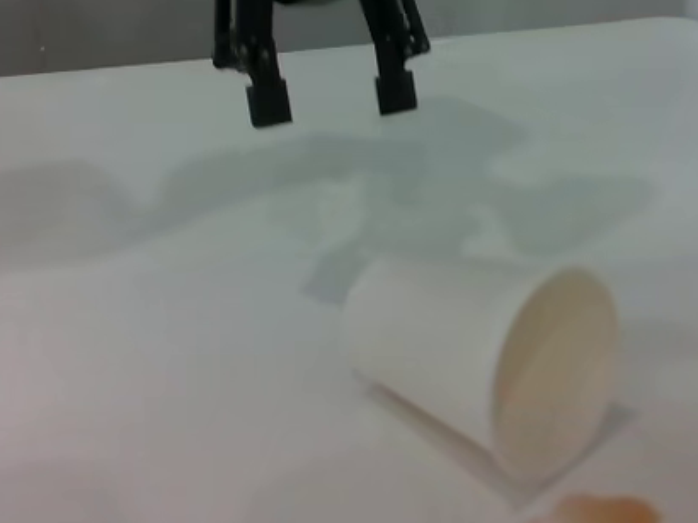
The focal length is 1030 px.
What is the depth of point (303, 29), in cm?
173.4
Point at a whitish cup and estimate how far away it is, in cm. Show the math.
Pixel: (440, 336)
Edge pixels: (351, 361), (611, 379)
Size in pixels = sqrt((611 - 351)^2 + (379 - 361)^2) = 261 px
Actual size: about 9.7 cm
Depth = focal length * actual size / size in pixels = 1030 * 9.7 / 261 = 38.3 cm
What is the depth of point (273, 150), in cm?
61.0
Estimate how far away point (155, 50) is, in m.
1.717
